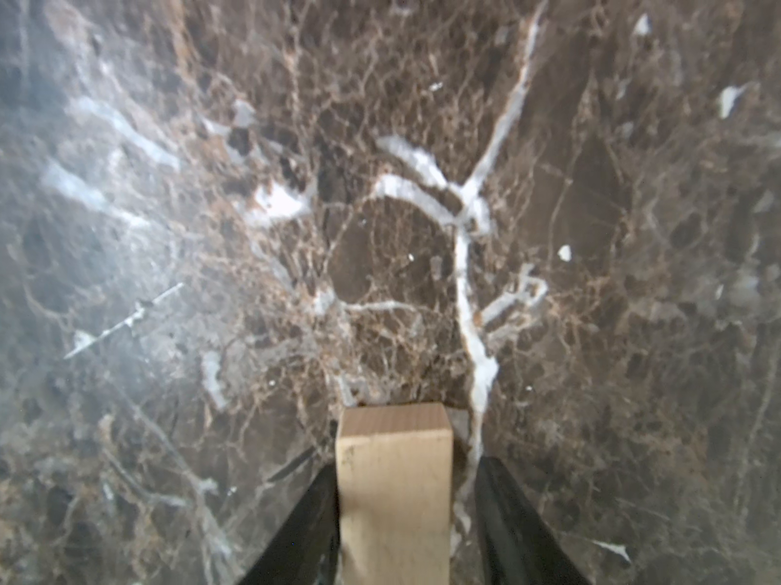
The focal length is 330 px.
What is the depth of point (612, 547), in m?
0.12
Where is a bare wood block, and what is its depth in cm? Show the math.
Position in the image: (395, 441)
Edge pixels: (339, 494), (451, 494)
Apparent size = 451 - 339 = 112 px
True size: about 2.8 cm
Distance from the camera = focal length * true size / apparent size = 330 * 2.8 / 112 = 8.2 cm
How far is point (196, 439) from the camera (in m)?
0.09
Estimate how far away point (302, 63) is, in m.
0.08
